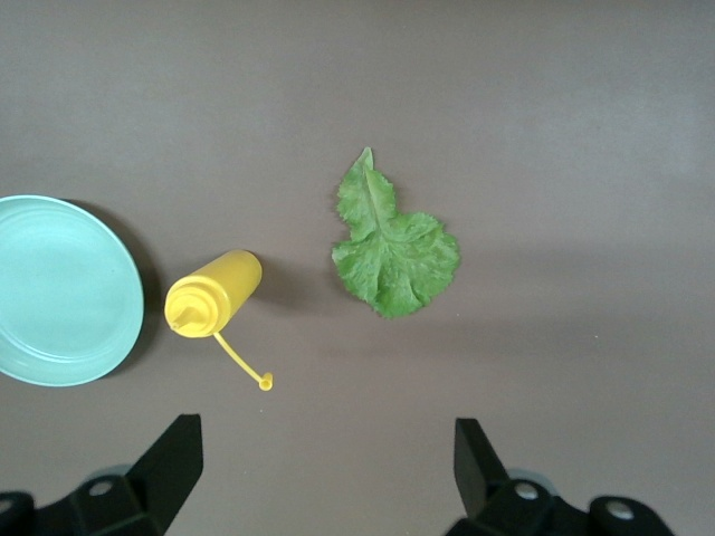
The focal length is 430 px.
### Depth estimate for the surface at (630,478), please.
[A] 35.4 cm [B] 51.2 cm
B

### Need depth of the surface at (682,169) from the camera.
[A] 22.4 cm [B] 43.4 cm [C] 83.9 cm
B

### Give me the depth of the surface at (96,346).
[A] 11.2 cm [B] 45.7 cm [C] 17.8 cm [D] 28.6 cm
B

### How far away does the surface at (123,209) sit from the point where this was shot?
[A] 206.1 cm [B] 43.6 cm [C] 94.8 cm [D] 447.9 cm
B

